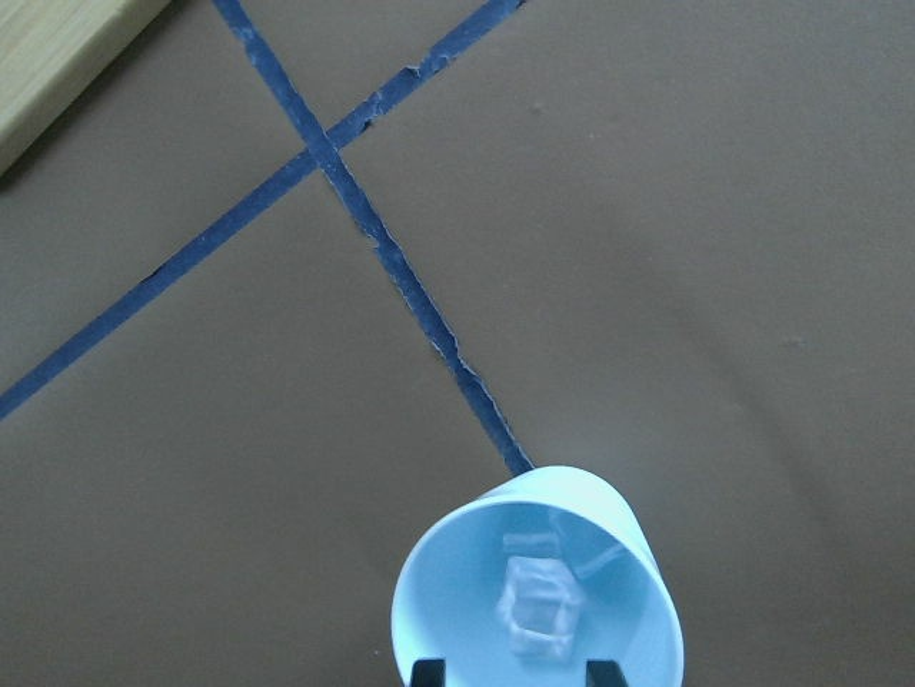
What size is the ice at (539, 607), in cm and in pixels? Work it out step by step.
True size ≈ 3.4 cm
Edge pixels: (528, 656), (551, 558)
Size in pixels = √((551 - 528)² + (656 - 558)²) = 101 px
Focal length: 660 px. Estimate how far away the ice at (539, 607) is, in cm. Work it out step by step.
Depth = focal length · true size / size in pixels = 660 · 3.4 / 101 = 22.2 cm
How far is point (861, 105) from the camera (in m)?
0.223
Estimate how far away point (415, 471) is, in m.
0.266
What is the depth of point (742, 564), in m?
0.237
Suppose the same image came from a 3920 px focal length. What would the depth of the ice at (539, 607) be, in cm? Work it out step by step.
Depth = focal length · true size / size in pixels = 3920 · 3.4 / 101 = 132.0 cm
